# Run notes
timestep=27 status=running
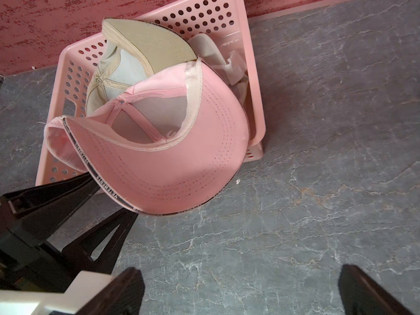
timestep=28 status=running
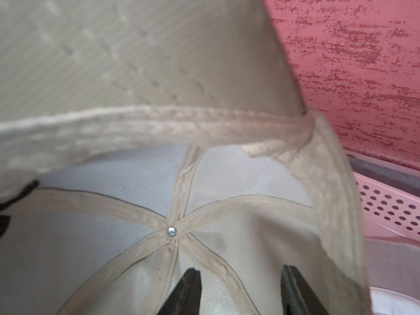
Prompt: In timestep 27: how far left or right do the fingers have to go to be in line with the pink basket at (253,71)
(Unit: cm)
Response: right 1.7 centimetres

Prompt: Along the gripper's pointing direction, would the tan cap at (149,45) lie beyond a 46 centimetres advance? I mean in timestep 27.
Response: no

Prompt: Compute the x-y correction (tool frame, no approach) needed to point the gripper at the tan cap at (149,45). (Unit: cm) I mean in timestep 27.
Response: left 13.6 centimetres, up 8.7 centimetres

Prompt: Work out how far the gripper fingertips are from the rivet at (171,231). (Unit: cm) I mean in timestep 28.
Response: 13.8 centimetres

